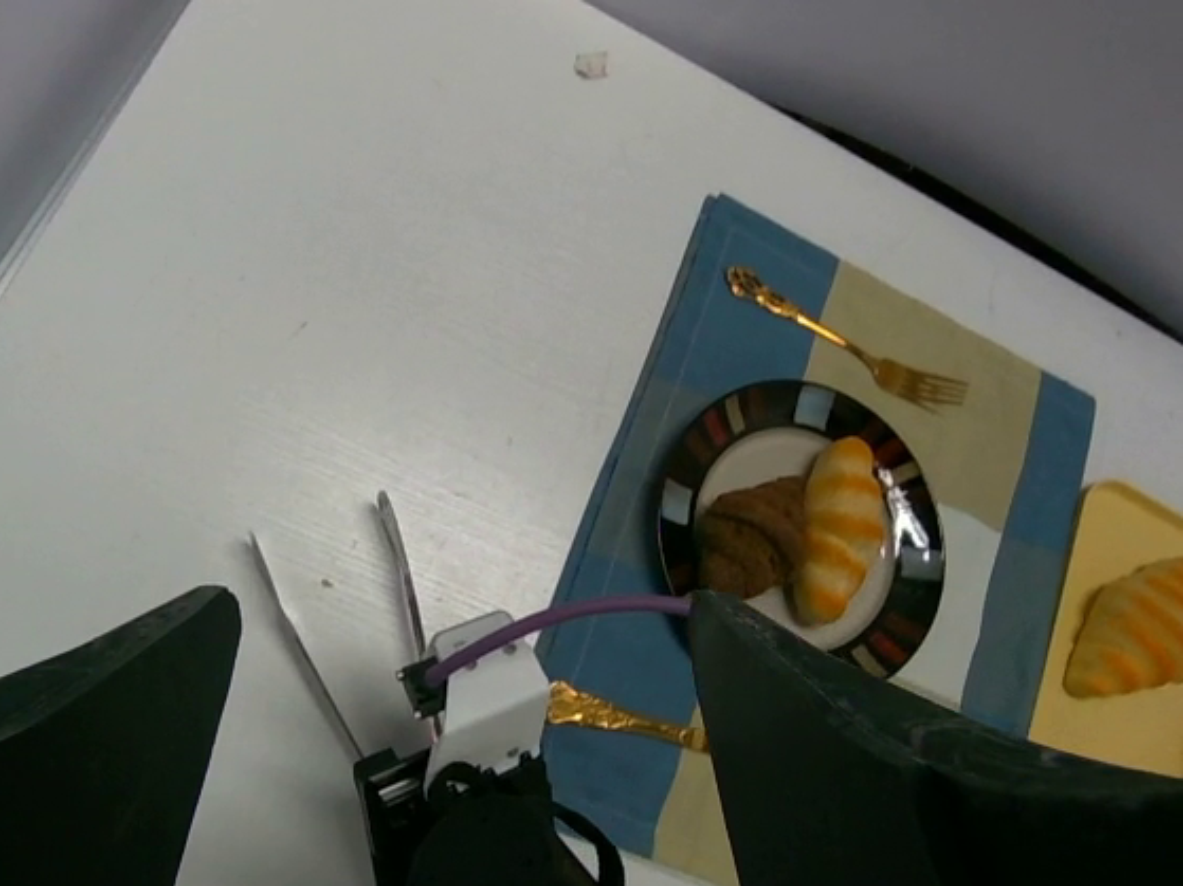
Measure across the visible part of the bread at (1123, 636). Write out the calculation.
True size ~ 8.7 cm
Edge pixels: (1123, 578), (1123, 692)
Apparent size = 692 - 578 = 114 px
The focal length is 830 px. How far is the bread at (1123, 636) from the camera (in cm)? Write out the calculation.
Distance = focal length * true size / apparent size = 830 * 8.7 / 114 = 63.3 cm
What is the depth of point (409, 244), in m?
0.568
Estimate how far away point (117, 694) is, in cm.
10.6
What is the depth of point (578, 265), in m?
0.595
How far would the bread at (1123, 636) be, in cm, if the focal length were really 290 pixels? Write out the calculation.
Distance = focal length * true size / apparent size = 290 * 8.7 / 114 = 22.1 cm
